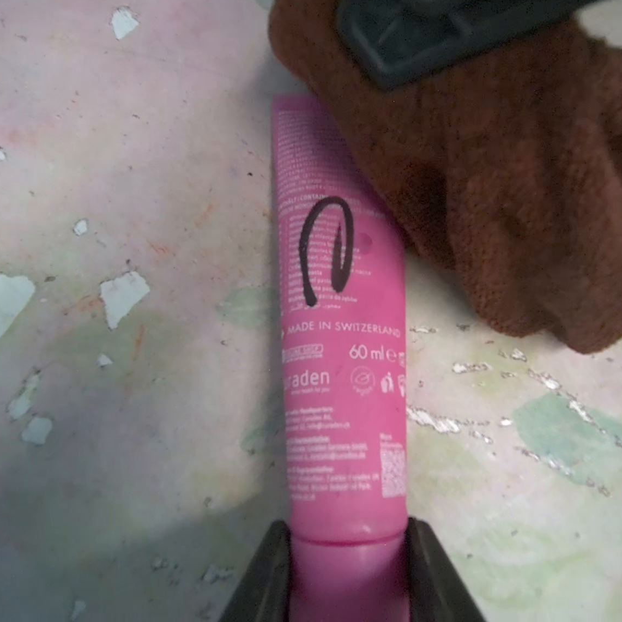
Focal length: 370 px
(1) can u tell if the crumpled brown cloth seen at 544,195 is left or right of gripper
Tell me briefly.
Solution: Hmm, right.
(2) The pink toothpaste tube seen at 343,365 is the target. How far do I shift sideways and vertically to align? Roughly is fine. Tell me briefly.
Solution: 0.00m to the left and 0.04m up in the tool frame.
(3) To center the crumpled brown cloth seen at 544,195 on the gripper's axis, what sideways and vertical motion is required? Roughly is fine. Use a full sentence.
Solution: It's 0.04m to the right and 0.08m up in the gripper's frame.
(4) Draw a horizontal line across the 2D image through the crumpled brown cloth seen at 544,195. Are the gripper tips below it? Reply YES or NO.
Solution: YES.
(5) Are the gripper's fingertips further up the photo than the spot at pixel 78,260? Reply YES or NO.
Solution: NO.
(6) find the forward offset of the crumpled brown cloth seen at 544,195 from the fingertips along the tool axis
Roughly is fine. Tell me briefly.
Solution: Roughly 0.01m.
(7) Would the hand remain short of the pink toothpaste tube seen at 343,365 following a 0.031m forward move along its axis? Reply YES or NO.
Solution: NO.
